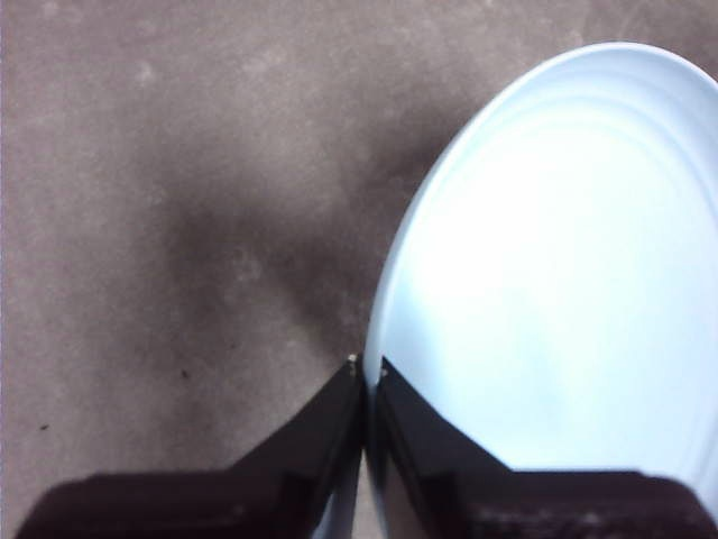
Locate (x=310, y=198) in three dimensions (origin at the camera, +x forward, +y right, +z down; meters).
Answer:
(0.327, -0.037, -0.047)

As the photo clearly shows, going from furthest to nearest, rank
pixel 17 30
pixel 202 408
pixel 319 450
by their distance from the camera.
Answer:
pixel 17 30, pixel 202 408, pixel 319 450

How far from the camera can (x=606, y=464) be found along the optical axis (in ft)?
0.625

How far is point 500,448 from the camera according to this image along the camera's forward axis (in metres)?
0.173

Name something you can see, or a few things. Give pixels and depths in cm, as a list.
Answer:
- plate [562,258]: 18.2 cm

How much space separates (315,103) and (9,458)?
0.273m

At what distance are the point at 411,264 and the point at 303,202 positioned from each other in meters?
0.189

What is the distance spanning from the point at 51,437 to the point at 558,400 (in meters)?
0.251

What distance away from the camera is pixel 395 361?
14.6 centimetres

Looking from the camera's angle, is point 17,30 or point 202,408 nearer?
point 202,408

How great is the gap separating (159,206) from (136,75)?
9.7 centimetres

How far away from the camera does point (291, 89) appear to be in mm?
351

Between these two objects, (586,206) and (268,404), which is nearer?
(586,206)

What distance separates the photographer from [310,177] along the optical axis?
0.332 metres

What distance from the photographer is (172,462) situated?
0.270 m

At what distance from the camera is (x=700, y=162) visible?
198 millimetres

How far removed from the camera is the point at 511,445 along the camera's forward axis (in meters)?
0.175

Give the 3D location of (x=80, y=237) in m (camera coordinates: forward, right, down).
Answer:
(0.301, -0.169, -0.020)
